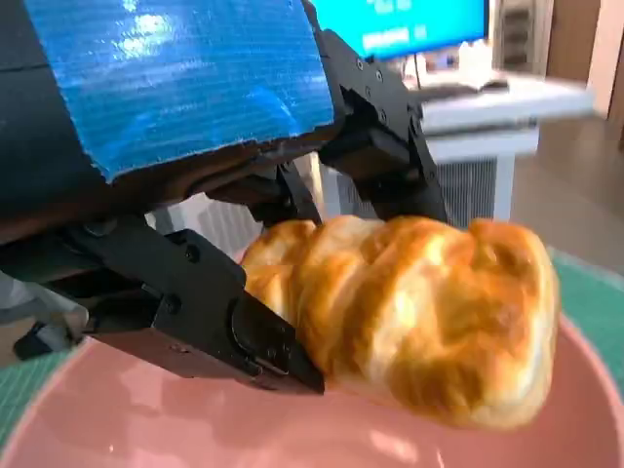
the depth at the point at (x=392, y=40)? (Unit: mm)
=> Approximately 1032mm.
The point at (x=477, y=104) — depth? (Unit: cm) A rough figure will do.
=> 92cm or so.
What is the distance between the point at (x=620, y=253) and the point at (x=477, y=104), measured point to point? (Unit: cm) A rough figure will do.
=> About 115cm.
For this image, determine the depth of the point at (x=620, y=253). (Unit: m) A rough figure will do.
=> Looks like 1.56m.
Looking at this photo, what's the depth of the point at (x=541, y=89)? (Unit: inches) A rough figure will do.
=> That's 38in.
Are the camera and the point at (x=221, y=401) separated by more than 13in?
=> No
